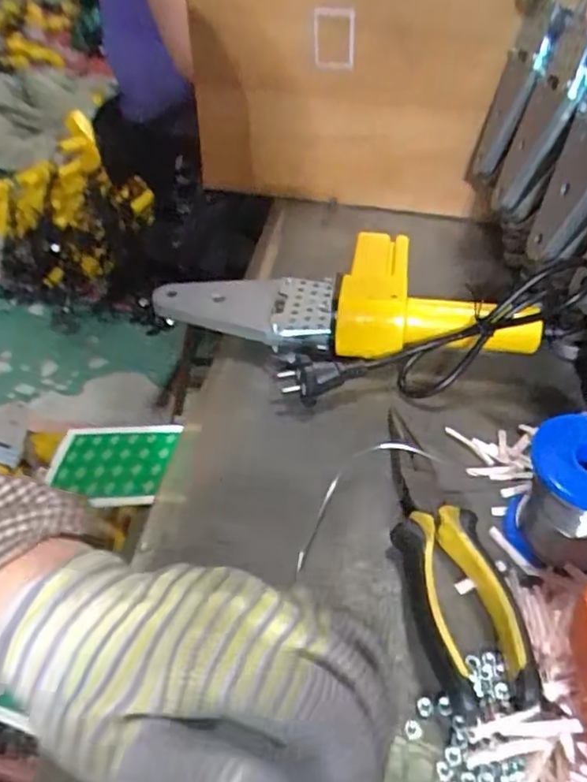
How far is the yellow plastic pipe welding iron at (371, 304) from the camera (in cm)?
46.2
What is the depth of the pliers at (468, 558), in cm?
31.7
